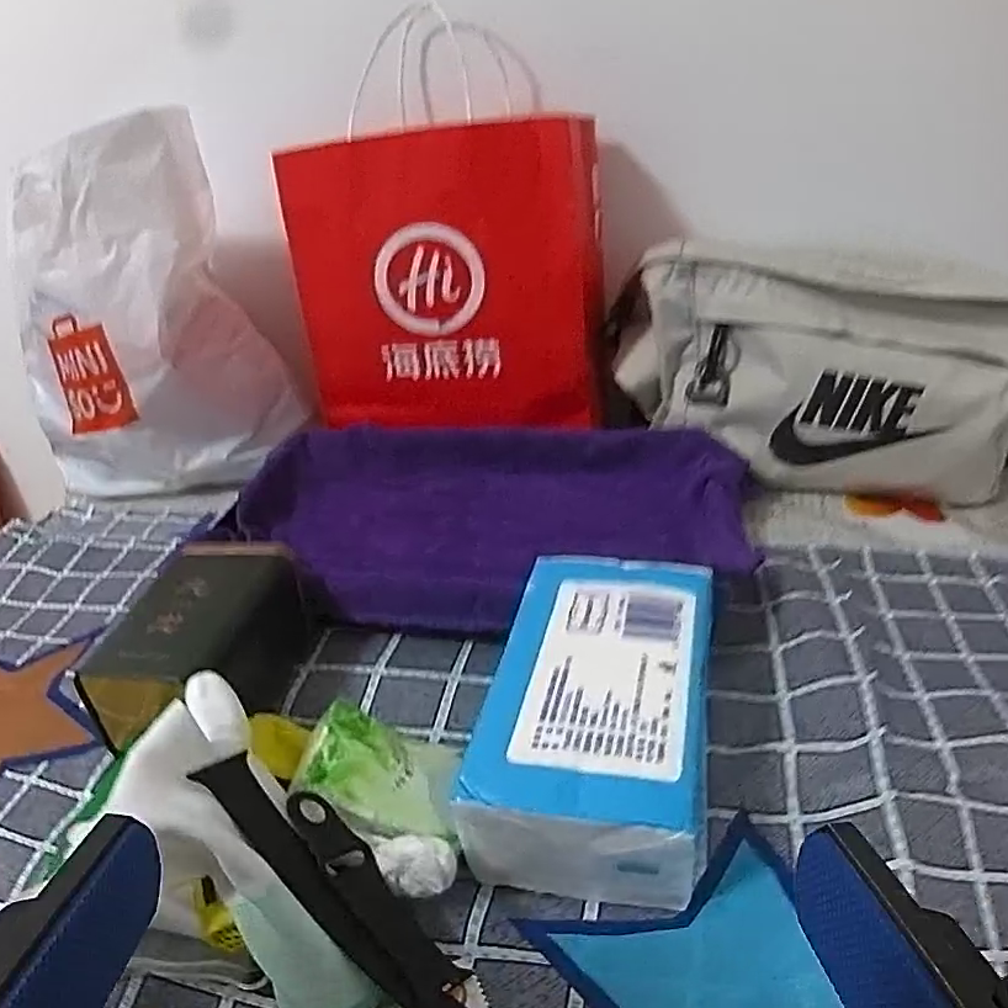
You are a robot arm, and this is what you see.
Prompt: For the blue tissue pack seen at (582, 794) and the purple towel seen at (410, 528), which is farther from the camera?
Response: purple towel

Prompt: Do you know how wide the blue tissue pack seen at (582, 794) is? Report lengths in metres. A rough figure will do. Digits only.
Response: 0.09

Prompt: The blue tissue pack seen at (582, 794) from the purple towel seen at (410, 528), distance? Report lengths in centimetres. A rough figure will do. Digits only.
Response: 31

